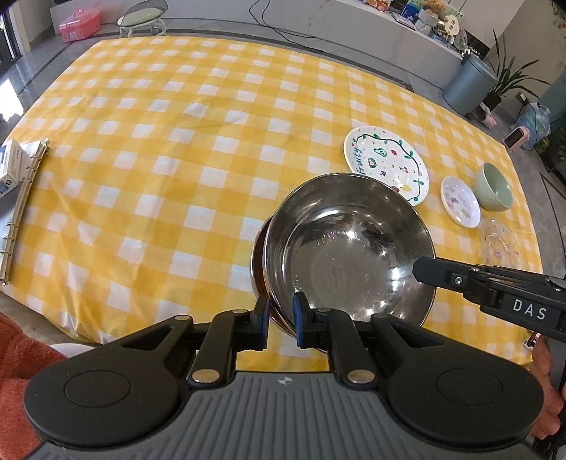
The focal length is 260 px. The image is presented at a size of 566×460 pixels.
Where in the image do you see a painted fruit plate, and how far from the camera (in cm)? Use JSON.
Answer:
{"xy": [387, 165], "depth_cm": 36.5}

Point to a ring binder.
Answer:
[21,184]

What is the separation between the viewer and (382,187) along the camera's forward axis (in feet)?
0.599

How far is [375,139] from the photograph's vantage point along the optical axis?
15.05 inches

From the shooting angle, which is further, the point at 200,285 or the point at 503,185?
the point at 503,185

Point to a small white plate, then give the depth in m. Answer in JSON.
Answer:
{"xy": [460, 202], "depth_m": 0.382}

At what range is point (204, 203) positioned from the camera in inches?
11.43

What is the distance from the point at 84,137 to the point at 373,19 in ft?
5.358

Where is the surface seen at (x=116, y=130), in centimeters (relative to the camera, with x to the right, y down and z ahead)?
(-24.3, -15.4, 30.6)

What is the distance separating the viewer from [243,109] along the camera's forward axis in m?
0.360

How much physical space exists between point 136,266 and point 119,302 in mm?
43

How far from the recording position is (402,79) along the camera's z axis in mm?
1311

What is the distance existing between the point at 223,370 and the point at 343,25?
176.6 centimetres

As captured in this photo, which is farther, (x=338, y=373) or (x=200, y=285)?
(x=200, y=285)

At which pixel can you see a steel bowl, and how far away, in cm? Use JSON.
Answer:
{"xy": [348, 255], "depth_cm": 19.1}

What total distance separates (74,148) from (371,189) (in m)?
0.397

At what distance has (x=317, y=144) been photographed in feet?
1.179

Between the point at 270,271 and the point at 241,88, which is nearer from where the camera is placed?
the point at 270,271

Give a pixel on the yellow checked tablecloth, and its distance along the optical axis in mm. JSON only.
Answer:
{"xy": [177, 149], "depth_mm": 311}

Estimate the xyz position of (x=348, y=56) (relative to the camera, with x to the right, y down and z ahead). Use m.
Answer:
(0.389, -1.069, 1.275)

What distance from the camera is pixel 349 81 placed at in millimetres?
452

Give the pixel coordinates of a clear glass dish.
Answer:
(501,242)

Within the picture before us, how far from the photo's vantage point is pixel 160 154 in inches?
11.96
